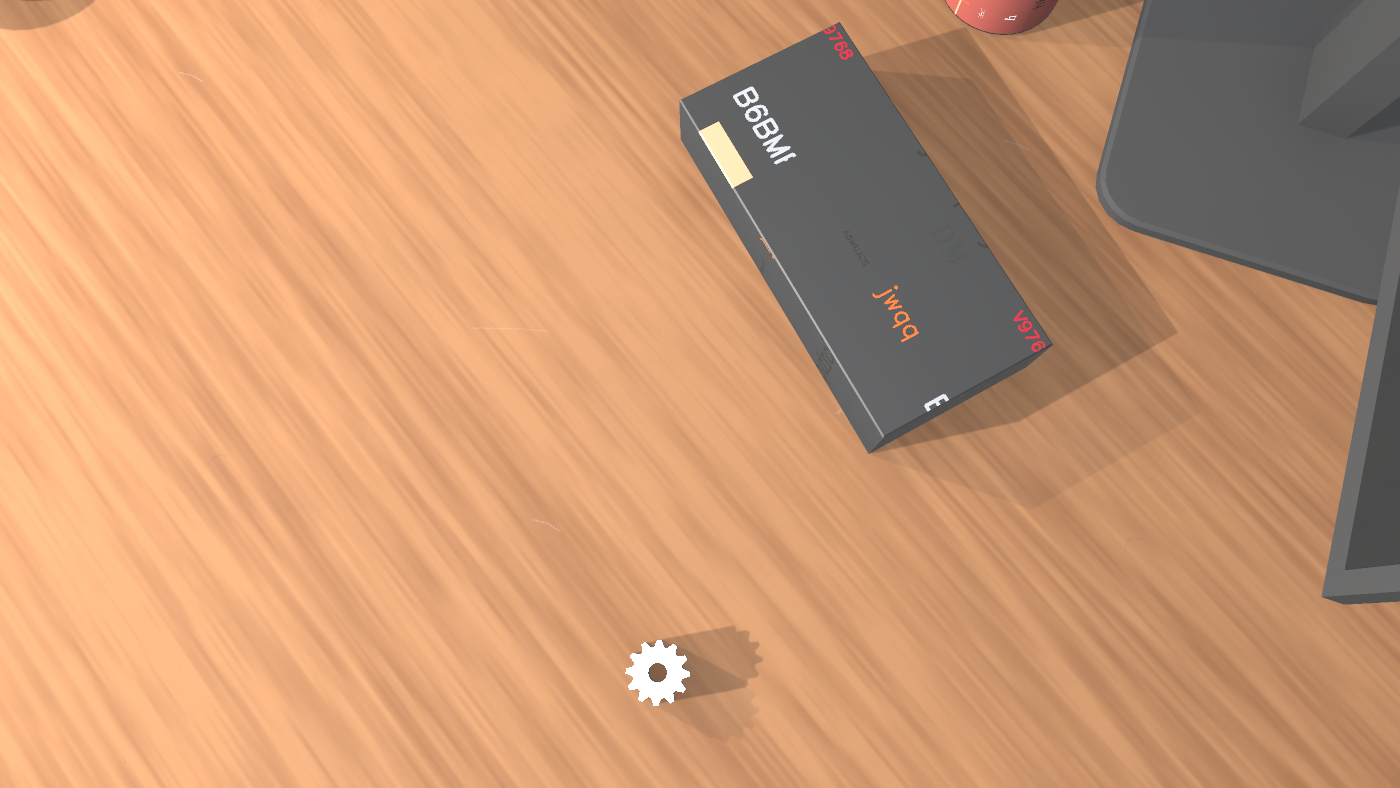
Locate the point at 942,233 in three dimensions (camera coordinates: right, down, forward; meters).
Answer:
(0.115, -0.076, 0.466)

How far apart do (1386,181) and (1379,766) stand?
288 millimetres

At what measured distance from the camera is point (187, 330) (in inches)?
19.54

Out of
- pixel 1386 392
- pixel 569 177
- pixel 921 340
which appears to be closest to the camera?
pixel 1386 392

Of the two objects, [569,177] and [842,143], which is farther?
[569,177]

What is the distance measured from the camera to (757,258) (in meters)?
0.494

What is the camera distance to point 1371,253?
0.496 meters

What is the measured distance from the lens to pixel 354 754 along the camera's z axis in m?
0.447

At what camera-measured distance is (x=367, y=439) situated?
0.483m

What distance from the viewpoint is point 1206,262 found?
50.6 cm

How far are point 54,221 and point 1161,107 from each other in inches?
22.87

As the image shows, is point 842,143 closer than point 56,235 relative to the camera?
Yes

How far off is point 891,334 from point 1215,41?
25.7cm

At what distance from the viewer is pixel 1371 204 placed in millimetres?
503

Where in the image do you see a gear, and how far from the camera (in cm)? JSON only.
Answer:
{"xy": [646, 679], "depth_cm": 43.7}

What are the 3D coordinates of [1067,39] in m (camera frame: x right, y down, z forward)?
(0.201, -0.194, 0.537)

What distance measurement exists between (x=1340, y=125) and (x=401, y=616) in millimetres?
529

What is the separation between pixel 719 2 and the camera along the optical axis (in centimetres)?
54.3
